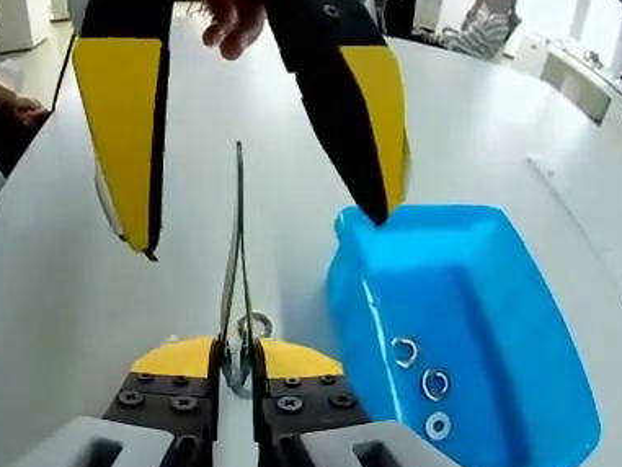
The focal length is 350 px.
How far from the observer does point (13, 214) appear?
0.176 meters

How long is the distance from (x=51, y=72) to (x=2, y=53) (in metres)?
1.205

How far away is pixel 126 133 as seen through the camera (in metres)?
0.060

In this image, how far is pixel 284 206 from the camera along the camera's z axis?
9.58 inches

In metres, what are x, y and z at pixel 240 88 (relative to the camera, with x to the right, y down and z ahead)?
(-0.075, -0.162, 0.357)

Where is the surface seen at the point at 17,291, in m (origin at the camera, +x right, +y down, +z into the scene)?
(-0.165, 0.041, 0.144)

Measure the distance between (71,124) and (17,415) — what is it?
26.4cm

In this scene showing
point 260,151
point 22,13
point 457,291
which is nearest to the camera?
point 457,291

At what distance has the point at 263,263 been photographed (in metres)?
0.206

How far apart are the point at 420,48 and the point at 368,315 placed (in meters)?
0.713

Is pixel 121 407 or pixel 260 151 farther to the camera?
pixel 260 151

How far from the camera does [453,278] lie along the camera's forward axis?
0.738 feet

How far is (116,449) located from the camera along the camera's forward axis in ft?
0.163

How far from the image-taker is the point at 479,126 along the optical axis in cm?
42.5

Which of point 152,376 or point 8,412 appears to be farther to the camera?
point 8,412

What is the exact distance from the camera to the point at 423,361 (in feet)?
0.591

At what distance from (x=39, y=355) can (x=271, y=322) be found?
0.126 meters

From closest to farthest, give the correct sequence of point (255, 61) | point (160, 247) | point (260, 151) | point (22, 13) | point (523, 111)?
1. point (160, 247)
2. point (260, 151)
3. point (255, 61)
4. point (523, 111)
5. point (22, 13)

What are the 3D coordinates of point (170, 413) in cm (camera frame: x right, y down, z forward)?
(-2.9, 4.2, 6.6)

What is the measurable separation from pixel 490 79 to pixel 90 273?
0.786 m

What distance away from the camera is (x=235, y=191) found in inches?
9.44

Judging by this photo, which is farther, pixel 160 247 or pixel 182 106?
pixel 182 106

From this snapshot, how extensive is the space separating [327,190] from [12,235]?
23.4cm
